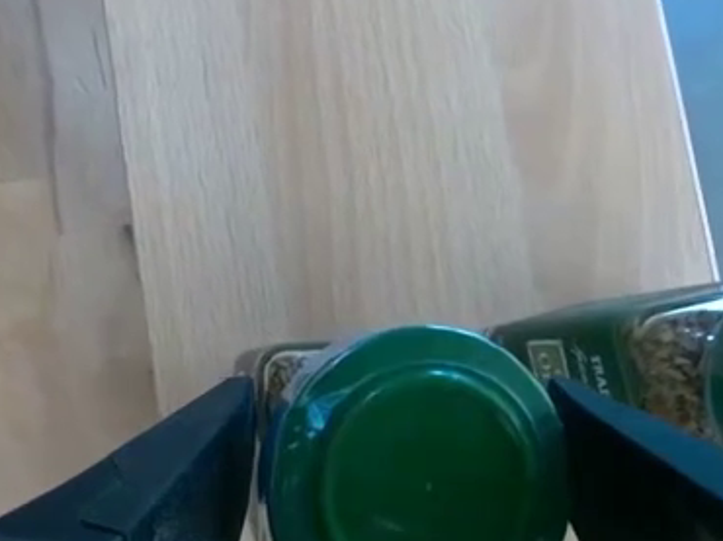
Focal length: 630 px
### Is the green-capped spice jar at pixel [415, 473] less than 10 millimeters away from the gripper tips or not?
No.

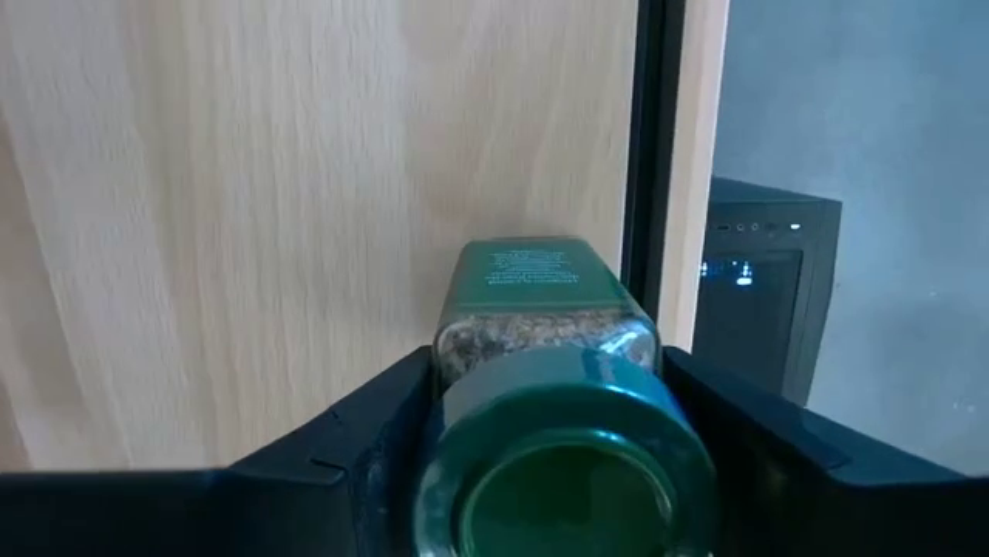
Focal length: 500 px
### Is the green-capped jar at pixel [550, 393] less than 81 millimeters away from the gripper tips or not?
Yes.

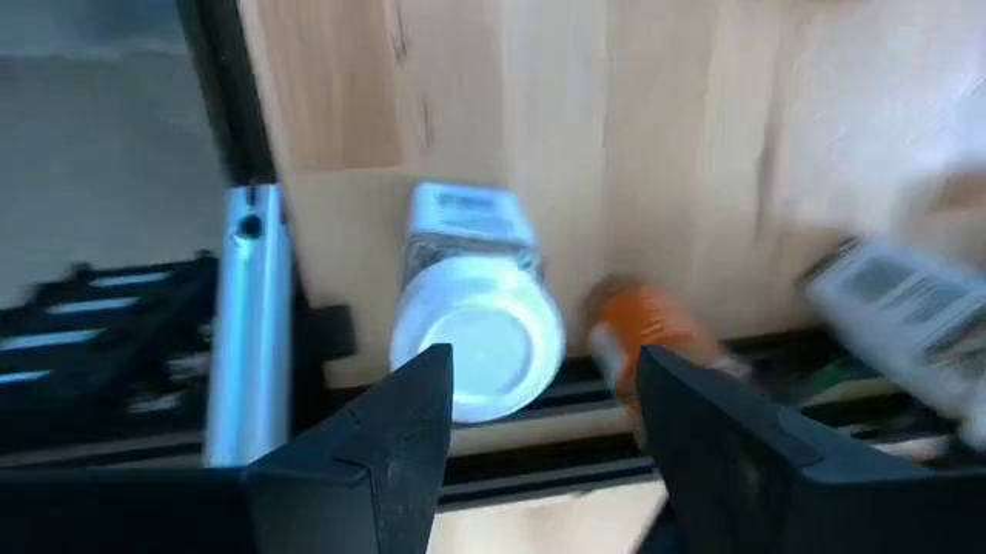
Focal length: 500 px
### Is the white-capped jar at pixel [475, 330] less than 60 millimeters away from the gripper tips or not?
Yes.

